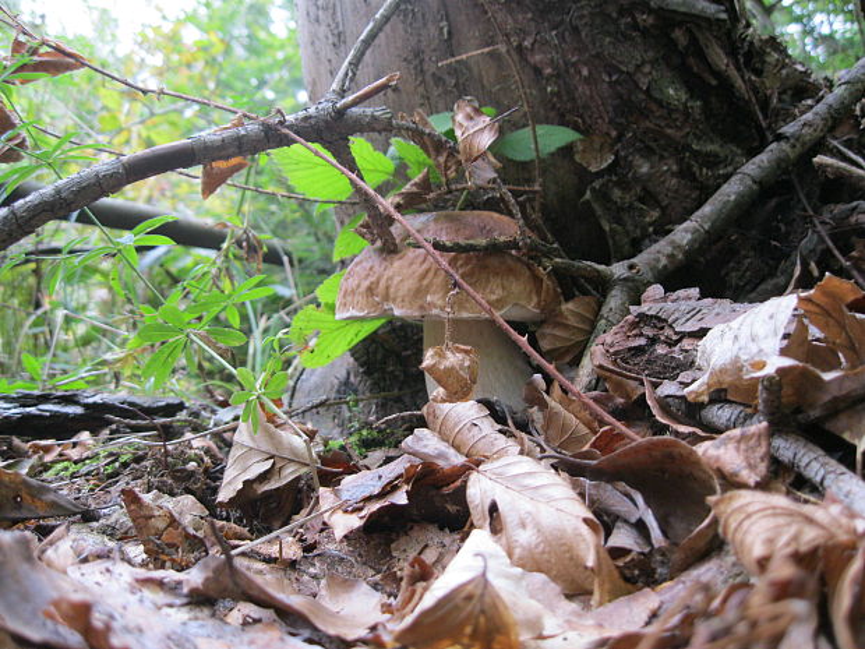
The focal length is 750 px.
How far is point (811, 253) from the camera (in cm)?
40.7
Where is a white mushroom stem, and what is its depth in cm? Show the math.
Pixel: (490, 356)
Edge pixels: (424, 318), (525, 404)
Size in the image = √((525 − 424)² + (404 − 318)²) = 133 px
Actual size ≈ 7.3 cm
Depth = focal length × actual size ÷ size in the image = 750 × 7.3 ÷ 133 = 41.2 cm
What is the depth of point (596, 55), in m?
0.425
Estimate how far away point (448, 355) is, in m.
0.341
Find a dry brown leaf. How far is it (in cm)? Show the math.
Pixel: (275, 593)
Edge pixels: (193, 568), (374, 623)
Size in the image = √((374 − 193)² + (623 − 568)²) = 189 px
Actual size ≈ 6.0 cm
Depth = focal length × actual size ÷ size in the image = 750 × 6.0 ÷ 189 = 23.8 cm
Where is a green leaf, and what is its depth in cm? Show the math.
Pixel: (328, 334)
Edge pixels: (290, 338), (387, 320)
Size in the image = √((387 − 290)² + (338 − 320)²) = 99 px
Actual size ≈ 5.8 cm
Depth = focal length × actual size ÷ size in the image = 750 × 5.8 ÷ 99 = 43.9 cm
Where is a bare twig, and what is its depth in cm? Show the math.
Pixel: (465, 288)
Edge pixels: (283, 129), (635, 438)
Size in the image = √((635 − 283)² + (438 − 129)²) = 468 px
Actual size ≈ 21.8 cm
Depth = focal length × actual size ÷ size in the image = 750 × 21.8 ÷ 468 = 34.9 cm
